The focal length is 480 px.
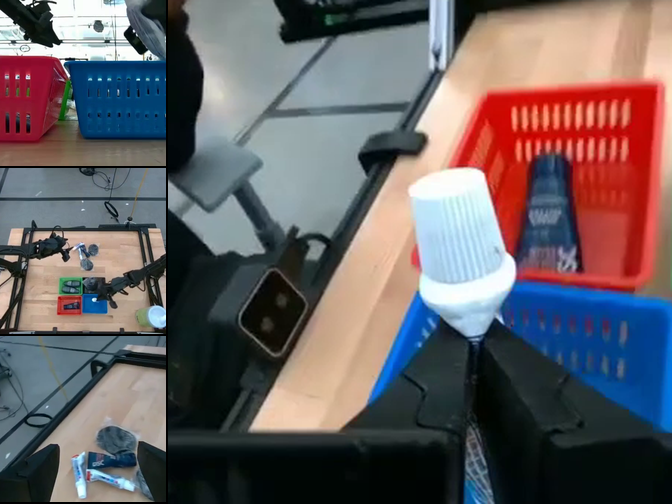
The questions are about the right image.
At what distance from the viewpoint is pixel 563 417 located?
61 mm

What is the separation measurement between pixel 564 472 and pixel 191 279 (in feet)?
2.213

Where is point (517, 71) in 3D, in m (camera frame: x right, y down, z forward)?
(0.090, -0.166, 0.438)

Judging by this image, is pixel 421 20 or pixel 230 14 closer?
pixel 421 20

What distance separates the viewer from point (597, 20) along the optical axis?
1.484 feet

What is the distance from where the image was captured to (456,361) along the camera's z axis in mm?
79

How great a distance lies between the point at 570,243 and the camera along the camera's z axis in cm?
27.1

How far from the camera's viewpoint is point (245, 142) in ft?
7.400

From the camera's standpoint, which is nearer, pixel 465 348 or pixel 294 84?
pixel 465 348

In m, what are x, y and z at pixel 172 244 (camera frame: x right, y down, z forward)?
(-0.357, -0.011, 0.686)

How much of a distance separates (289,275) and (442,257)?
0.754 feet

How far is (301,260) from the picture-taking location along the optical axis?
0.323 metres

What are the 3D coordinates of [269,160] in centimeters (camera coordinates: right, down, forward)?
(-66.0, -40.1, 208.4)

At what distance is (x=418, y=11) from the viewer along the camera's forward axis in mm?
561

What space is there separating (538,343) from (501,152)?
6.12 inches

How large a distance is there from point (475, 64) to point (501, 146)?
17.1 centimetres

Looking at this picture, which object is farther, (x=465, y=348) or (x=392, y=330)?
(x=392, y=330)

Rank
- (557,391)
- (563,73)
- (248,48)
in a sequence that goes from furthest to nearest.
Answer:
(248,48), (563,73), (557,391)

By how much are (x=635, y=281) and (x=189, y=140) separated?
577 millimetres

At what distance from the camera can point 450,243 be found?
0.294 feet

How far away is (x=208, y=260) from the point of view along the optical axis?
68.2 centimetres

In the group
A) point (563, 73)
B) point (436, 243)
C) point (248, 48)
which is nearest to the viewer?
point (436, 243)

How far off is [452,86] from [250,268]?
27.2 centimetres
